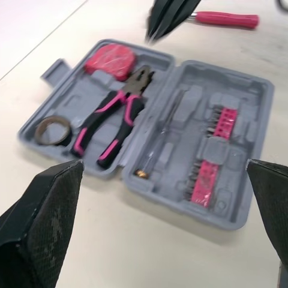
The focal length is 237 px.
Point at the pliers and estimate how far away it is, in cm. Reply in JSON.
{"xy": [110, 112], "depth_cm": 27.9}
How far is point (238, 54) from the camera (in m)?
0.352
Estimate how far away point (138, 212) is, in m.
0.223
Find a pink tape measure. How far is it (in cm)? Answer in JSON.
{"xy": [112, 60], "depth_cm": 31.7}
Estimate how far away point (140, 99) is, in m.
0.281
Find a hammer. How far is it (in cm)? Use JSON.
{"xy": [226, 19], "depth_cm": 38.6}
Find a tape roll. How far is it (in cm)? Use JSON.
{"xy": [51, 130], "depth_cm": 26.7}
